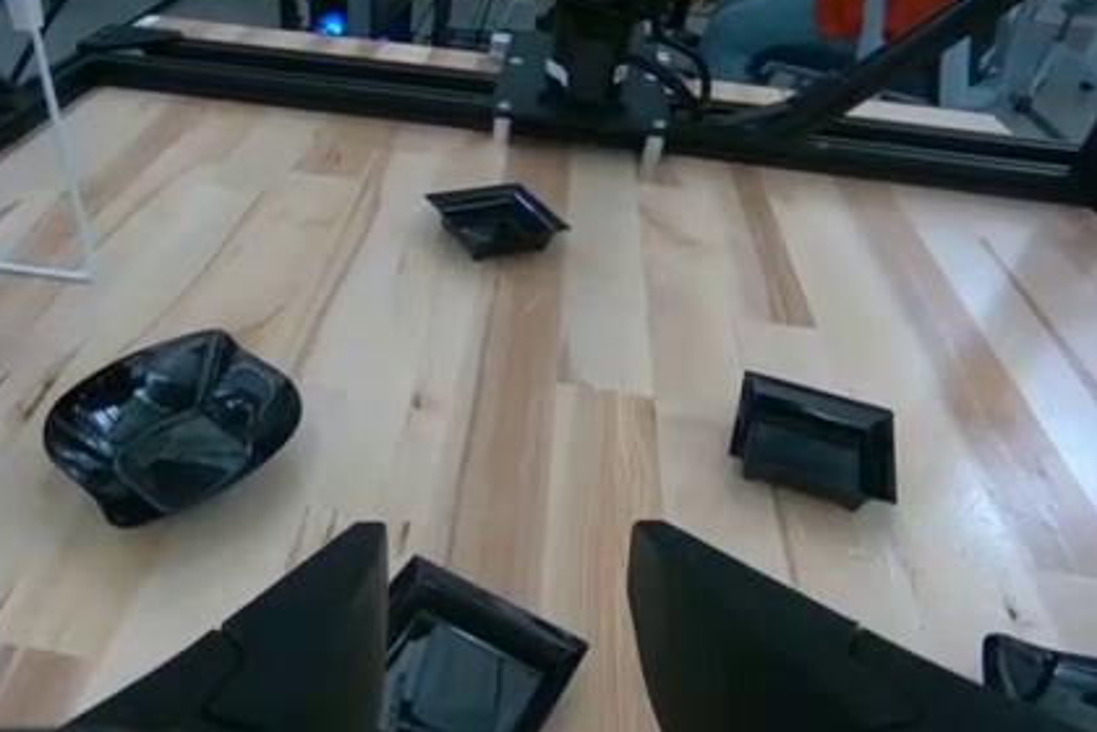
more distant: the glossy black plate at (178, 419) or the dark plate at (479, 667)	glossy black plate
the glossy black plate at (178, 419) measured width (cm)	8
